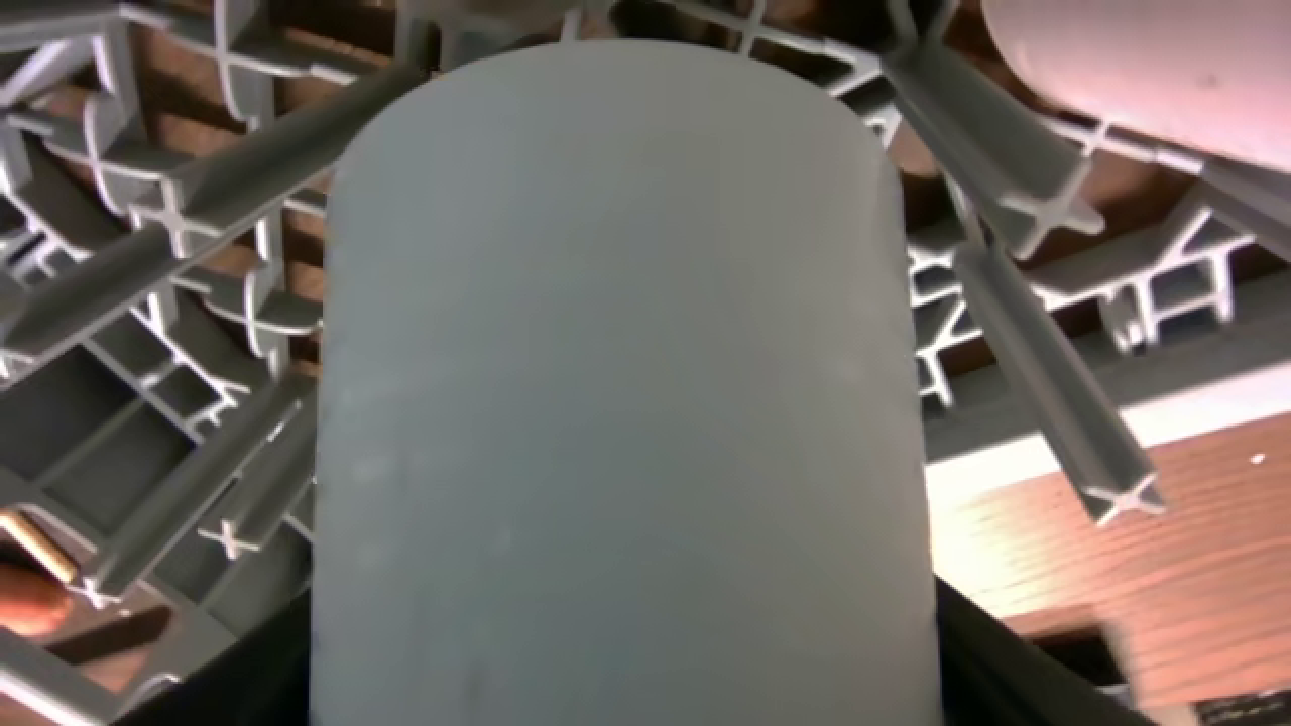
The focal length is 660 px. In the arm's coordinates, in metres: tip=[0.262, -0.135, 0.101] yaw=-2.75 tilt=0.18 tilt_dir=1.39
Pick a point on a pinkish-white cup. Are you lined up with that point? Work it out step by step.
Pinkish-white cup: pixel (1160, 63)
Where the gripper would land: (679, 268)
Error right in the picture ≈ 0.063 m
Error up in the picture ≈ 0.067 m
Picture right, in the arm's axes = (cos(yaw), sin(yaw)) = (cos(-2.75), sin(-2.75)) = (-0.924, -0.382)
Picture up, in the arm's axes = (-sin(yaw), cos(yaw)) = (0.382, -0.924)
Move = error right · picture right + error up · picture up = 0.063 · (-0.924, -0.382) + 0.067 · (0.382, -0.924) = (-0.033, -0.086) m
Target = tip + move = (0.262, -0.135) + (-0.033, -0.086) = (0.229, -0.221) m
Distance to move = √((-0.033)² + (-0.086)²) = 0.092 m
Lined up (within 0.02 m)? 0.092 ≥ 0.02, so no
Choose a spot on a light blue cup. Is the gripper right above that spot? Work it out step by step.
Light blue cup: pixel (616, 384)
Where the gripper would land: (679, 268)
Error right in the picture ≈ 0.000 m
Error up in the picture ≈ 0.047 m, ignoring height (the point only appears below the landing spot because of the viewpoint)
Picture right, in the arm's axes = (cos(yaw), sin(yaw)) = (cos(-2.75), sin(-2.75)) = (-0.924, -0.382)
Picture up, in the arm's axes = (-sin(yaw), cos(yaw)) = (0.382, -0.924)
Move = error right · picture right + error up · picture up = 0.000 · (-0.924, -0.382) + 0.047 · (0.382, -0.924) = (0.018, -0.043) m
Target = tip + move = (0.262, -0.135) + (0.018, -0.043) = (0.280, -0.178) m
Distance to move = √(0.018² + (-0.043)²) = 0.047 m
Lined up (within 0.02 m)? 0.047 ≥ 0.02, so no
